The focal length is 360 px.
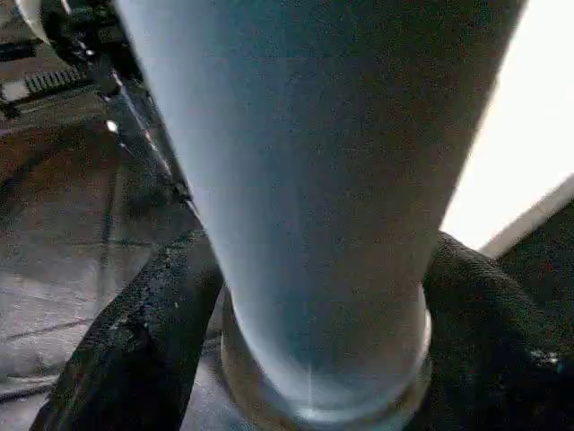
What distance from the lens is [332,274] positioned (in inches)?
2.27

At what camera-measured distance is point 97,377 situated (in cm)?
5.5

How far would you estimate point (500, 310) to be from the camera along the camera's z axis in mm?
67

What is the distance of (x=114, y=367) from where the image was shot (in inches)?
2.25

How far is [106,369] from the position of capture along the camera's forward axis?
0.185ft

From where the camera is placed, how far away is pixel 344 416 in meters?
0.080

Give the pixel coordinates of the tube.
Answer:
[314, 180]

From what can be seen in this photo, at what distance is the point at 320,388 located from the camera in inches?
3.08

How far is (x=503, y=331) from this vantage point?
0.064 meters
